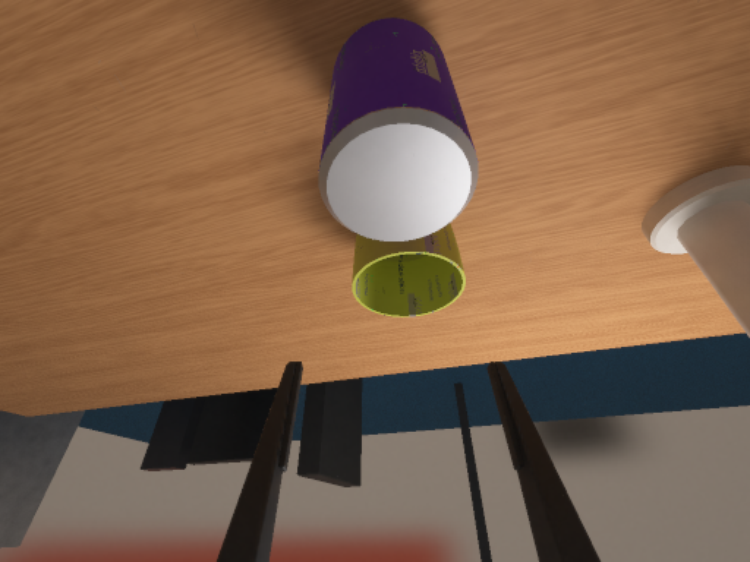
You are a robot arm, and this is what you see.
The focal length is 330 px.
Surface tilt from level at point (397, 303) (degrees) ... 89
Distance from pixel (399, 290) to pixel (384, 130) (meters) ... 0.222
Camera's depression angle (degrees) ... 36
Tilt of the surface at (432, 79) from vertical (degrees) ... 0
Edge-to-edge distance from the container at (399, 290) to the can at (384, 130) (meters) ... 0.051
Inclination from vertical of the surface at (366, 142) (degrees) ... 90
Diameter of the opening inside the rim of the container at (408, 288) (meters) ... 0.092
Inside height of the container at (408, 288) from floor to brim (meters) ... 0.066
